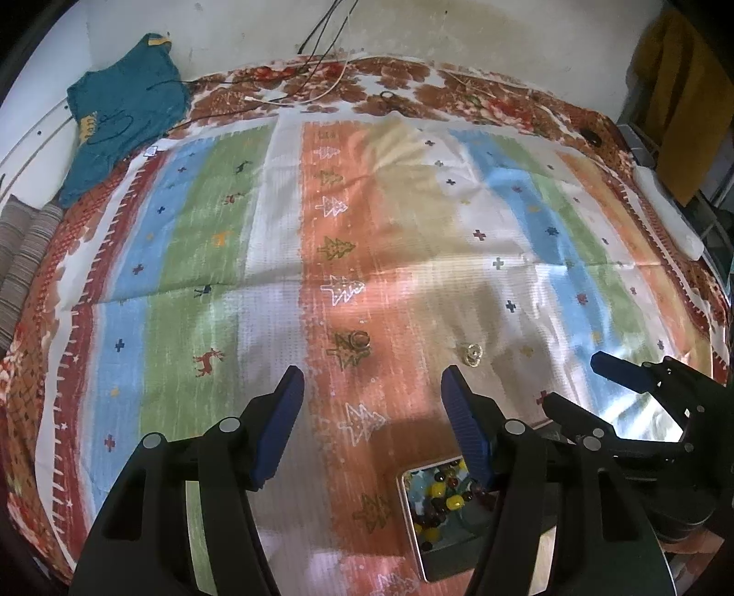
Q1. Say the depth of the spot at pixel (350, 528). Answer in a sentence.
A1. Seen from the camera, the spot at pixel (350, 528) lies at a depth of 173 millimeters.

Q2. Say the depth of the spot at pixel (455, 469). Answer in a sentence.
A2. Seen from the camera, the spot at pixel (455, 469) lies at a depth of 198 millimeters.

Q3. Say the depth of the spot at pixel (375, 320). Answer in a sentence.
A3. Seen from the camera, the spot at pixel (375, 320) lies at a depth of 279 millimeters.

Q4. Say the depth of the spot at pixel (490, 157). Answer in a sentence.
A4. Seen from the camera, the spot at pixel (490, 157) lies at a depth of 475 millimeters.

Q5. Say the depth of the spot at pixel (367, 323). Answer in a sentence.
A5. Seen from the camera, the spot at pixel (367, 323) lies at a depth of 276 millimeters.

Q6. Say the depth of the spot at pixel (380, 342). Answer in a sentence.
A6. Seen from the camera, the spot at pixel (380, 342) lies at a depth of 268 millimeters.

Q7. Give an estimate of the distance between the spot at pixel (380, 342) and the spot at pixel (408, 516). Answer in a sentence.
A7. The estimated distance from the spot at pixel (408, 516) to the spot at pixel (380, 342) is 163 millimeters.

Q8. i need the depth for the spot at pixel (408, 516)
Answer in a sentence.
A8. The spot at pixel (408, 516) appears at a camera distance of 138 millimeters.

